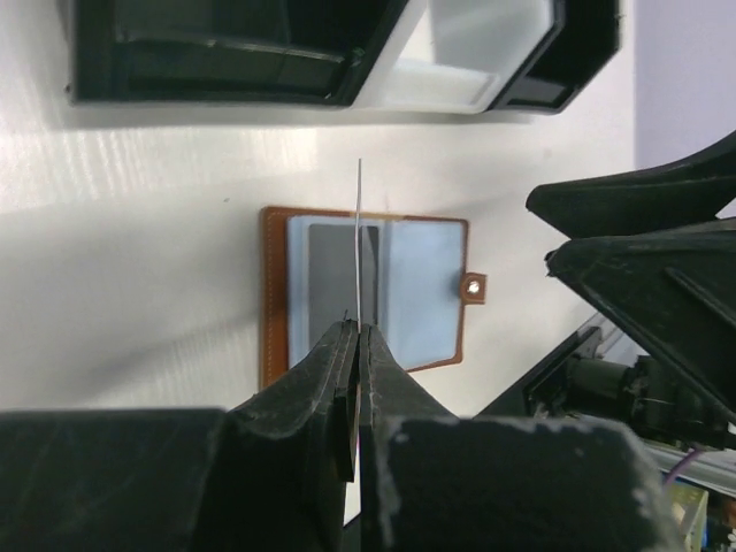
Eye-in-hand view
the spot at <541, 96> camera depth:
341 mm
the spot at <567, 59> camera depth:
353 mm
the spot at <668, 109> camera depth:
612 mm
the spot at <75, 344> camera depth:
170 mm
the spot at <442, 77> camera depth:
245 mm
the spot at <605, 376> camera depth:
463 mm
